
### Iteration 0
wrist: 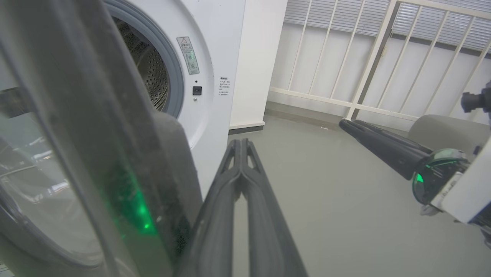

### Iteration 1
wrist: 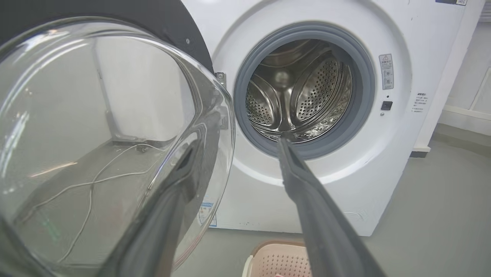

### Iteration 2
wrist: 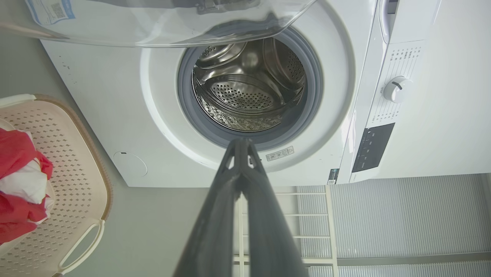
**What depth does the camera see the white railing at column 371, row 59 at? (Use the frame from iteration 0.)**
About 145 centimeters from the camera.

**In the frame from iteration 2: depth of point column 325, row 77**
It's about 42 centimeters away.

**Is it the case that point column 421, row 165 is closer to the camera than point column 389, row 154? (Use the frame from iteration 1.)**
No.

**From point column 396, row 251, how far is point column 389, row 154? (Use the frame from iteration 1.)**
I'd say 39 centimeters.

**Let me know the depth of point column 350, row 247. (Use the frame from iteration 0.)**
69 centimeters or so.

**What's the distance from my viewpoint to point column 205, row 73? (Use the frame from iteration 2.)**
Close to 83 centimeters.

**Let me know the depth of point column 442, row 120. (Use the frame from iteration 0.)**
Approximately 109 centimeters.

